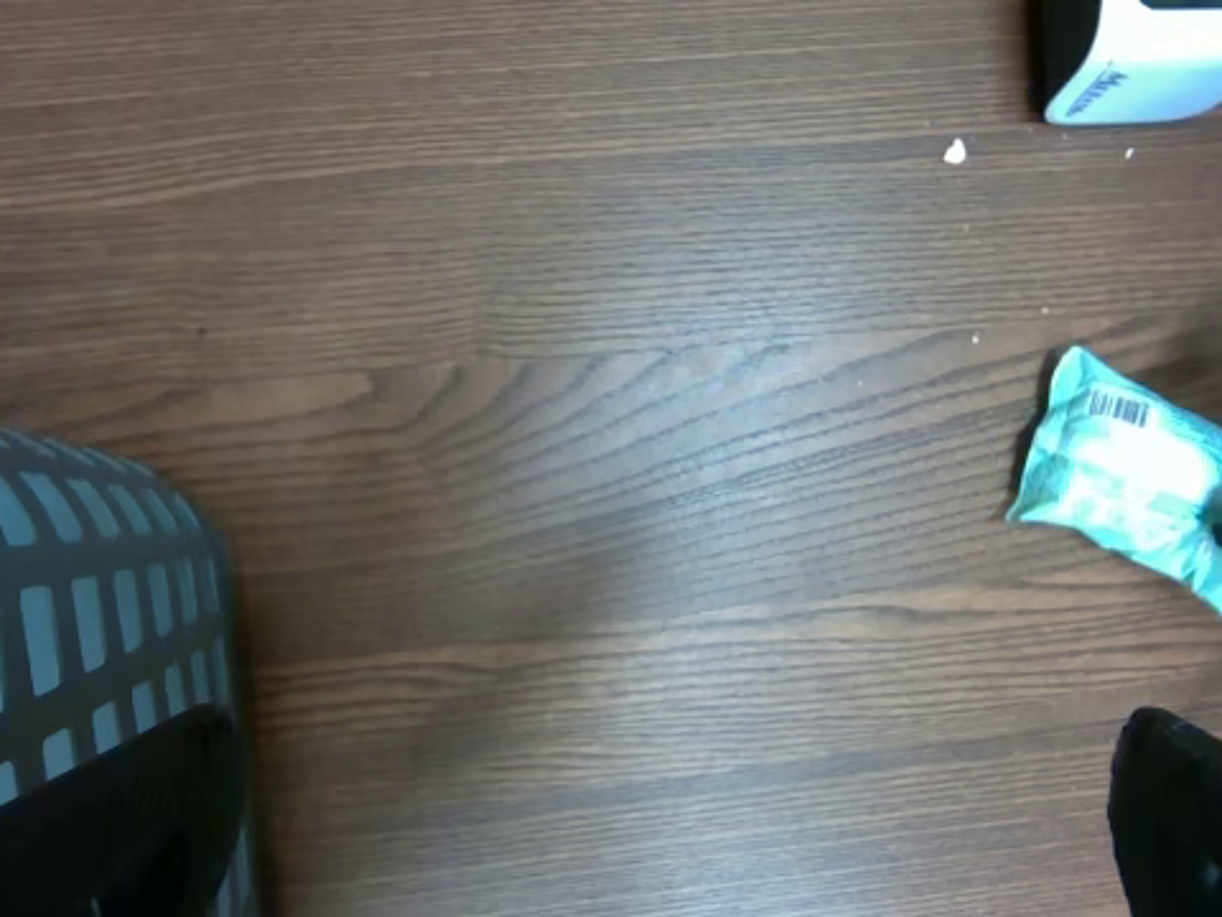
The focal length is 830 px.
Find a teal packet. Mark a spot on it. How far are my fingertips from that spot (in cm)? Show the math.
Where the fingertips would meet: pixel (658, 754), depth: about 9.5 cm
Teal packet: pixel (1134, 462), depth: about 37.2 cm
Ahead = object depth - fingertip depth = 37.2 - 9.5 = 27.7 cm
Right of the fingertips: about 21.2 cm
Down from the fingertips: about -3.3 cm
Straight-line distance = sqrt(ahead^2 + right^2 + down^2) = sqrt(27.7^2 + 21.2^2 + (-3.3)^2) = 35.0 cm
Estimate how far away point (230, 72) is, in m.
0.36
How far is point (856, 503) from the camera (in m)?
0.39
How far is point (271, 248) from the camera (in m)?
0.36
